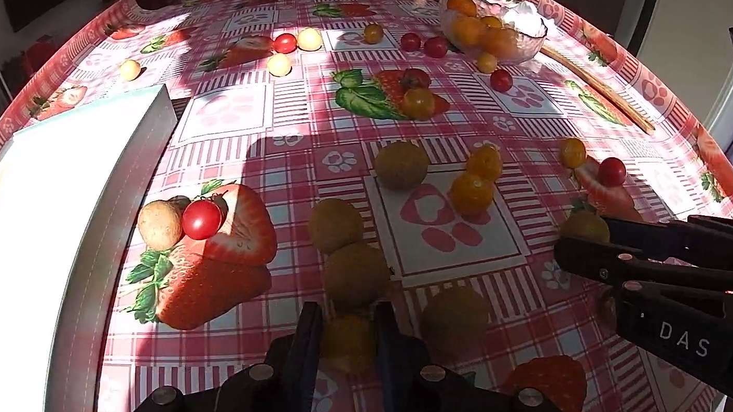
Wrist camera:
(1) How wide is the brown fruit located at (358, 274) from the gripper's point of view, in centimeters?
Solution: 2.5
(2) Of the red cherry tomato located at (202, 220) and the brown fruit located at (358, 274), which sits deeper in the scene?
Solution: red cherry tomato
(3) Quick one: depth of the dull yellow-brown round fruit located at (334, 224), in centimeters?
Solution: 13.5
